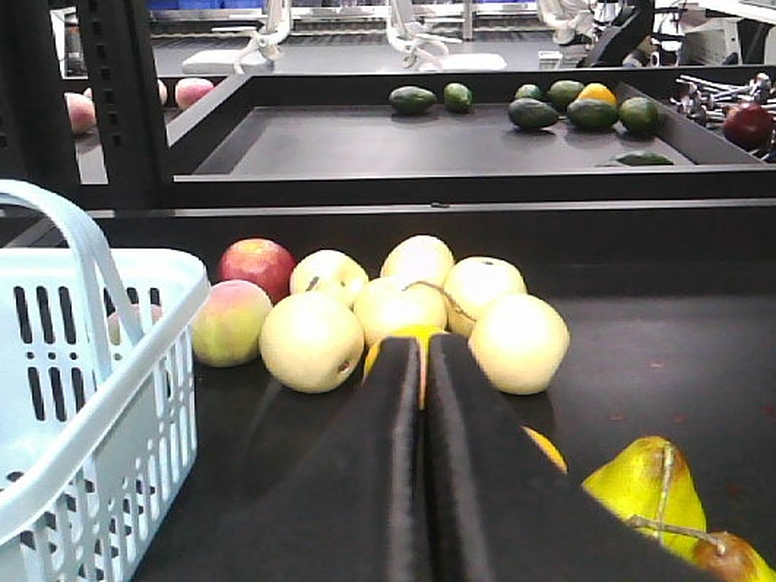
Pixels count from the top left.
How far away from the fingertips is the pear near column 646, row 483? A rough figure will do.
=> 33 centimetres
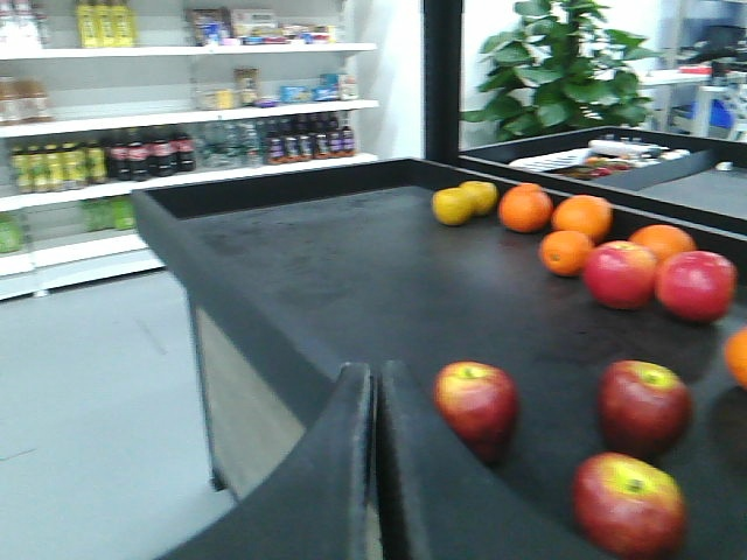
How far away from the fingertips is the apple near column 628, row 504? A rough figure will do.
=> 33 centimetres
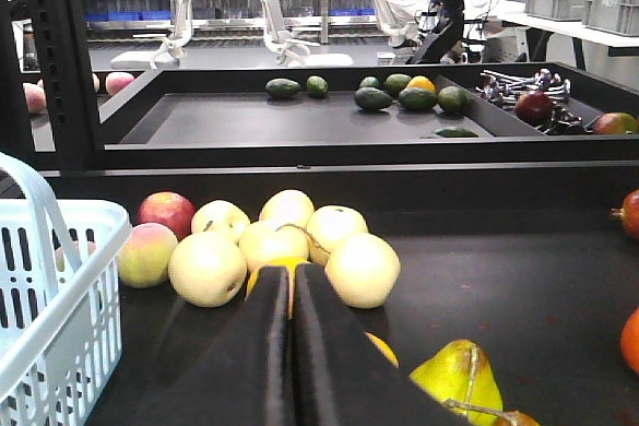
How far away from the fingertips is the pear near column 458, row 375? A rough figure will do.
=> 33 centimetres
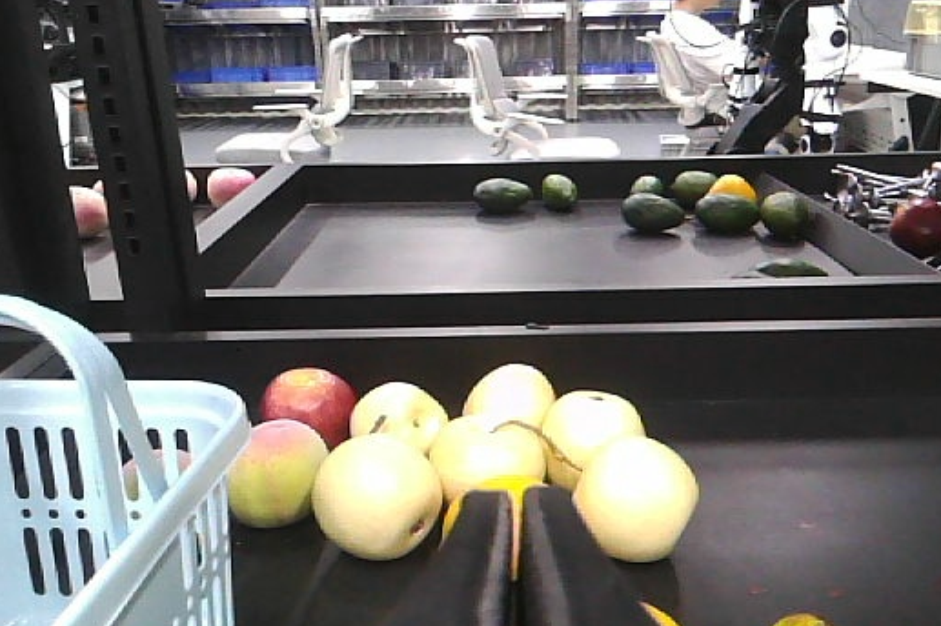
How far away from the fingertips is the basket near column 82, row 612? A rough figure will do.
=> 27 centimetres
